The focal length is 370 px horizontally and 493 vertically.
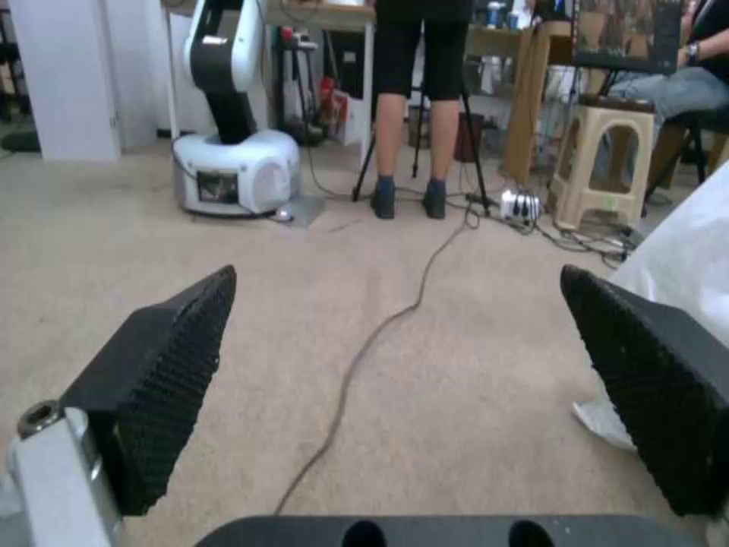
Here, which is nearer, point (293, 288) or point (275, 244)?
point (293, 288)

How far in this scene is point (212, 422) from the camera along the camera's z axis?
2.402ft

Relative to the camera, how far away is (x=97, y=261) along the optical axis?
120.0cm

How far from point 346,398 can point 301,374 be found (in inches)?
4.85

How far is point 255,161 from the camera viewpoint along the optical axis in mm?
1529

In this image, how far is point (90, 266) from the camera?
3.869 feet

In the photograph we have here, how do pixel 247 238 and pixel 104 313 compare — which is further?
pixel 247 238

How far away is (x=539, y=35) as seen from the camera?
223.8 centimetres

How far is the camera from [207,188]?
4.997 ft

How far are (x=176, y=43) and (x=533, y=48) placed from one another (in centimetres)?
225.8

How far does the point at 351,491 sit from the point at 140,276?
892 mm

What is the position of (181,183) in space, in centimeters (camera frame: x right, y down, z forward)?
(-77.5, -27.8, 155.0)

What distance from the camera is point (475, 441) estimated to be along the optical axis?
29.01 inches

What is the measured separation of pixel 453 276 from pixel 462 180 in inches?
45.74

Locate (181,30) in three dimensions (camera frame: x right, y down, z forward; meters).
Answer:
(-1.176, -1.154, 2.352)

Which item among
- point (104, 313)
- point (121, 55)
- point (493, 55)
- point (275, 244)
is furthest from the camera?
point (493, 55)

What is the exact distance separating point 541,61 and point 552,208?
0.766m

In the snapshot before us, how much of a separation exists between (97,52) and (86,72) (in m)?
0.107

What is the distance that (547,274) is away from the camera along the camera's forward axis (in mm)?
1368

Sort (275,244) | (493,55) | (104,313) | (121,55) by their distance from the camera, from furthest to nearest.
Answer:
(493,55), (121,55), (275,244), (104,313)

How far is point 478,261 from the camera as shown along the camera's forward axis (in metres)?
1.413

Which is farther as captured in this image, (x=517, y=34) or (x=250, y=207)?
(x=517, y=34)

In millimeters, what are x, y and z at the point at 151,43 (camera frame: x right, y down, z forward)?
(-1461, -1165, 2507)
